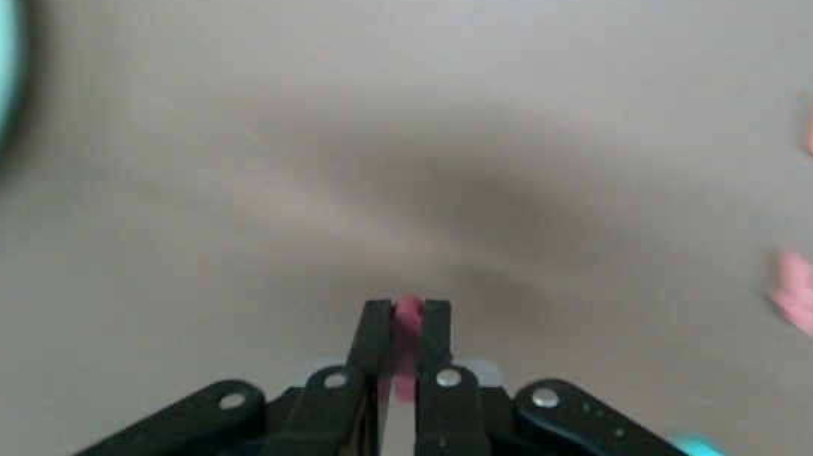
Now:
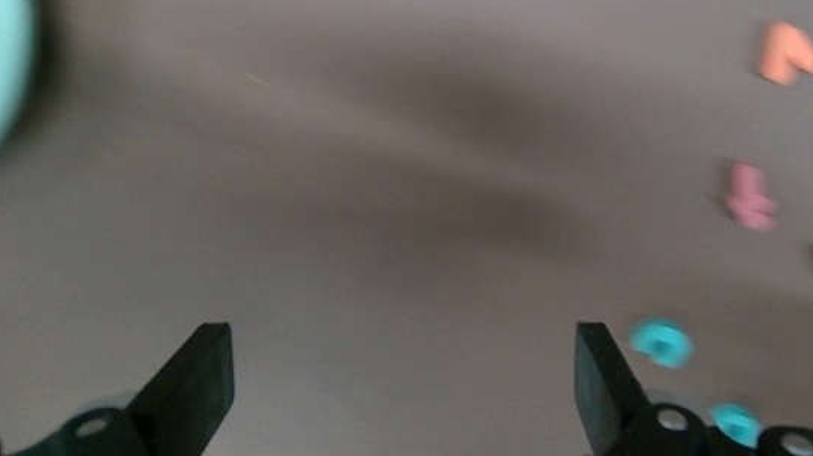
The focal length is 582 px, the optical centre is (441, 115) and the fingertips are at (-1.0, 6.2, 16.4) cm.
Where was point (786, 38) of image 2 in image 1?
out of view
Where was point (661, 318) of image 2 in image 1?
[698, 434]
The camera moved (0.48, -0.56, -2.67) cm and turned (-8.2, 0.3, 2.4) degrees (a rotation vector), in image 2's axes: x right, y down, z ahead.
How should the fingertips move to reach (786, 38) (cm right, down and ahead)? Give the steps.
Same point in image 1: out of view, so can't triangulate
Estimated depth ≈ 25.3 cm
Right of the camera ≈ 15.2 cm
Down from the camera ≈ -3.4 cm
From the fingertips = (right, down, depth) - fingertips = (15.2, -3.4, 25.3) - (-1.0, 6.2, 16.4) = (16.2, -9.6, 8.9) cm
Between the fingers? no
